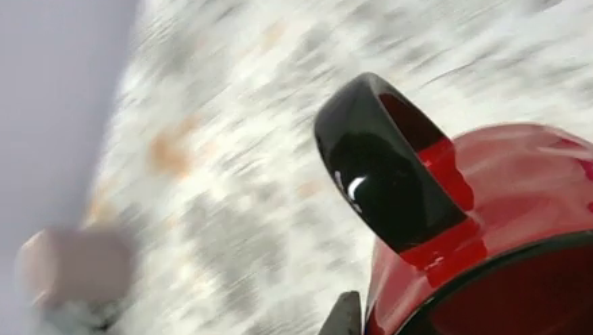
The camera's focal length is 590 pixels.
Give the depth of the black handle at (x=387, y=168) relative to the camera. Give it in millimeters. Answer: About 107 millimeters.
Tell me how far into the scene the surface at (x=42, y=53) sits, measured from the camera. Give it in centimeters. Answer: Somewhere near 71.9 centimeters.
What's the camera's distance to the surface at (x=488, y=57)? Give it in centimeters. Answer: Depth: 36.7 centimeters.
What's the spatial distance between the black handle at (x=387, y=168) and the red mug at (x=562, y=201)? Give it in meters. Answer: That's roughly 0.033 meters.
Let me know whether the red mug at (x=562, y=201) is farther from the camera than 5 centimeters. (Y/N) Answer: Y
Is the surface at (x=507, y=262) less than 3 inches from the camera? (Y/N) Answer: N
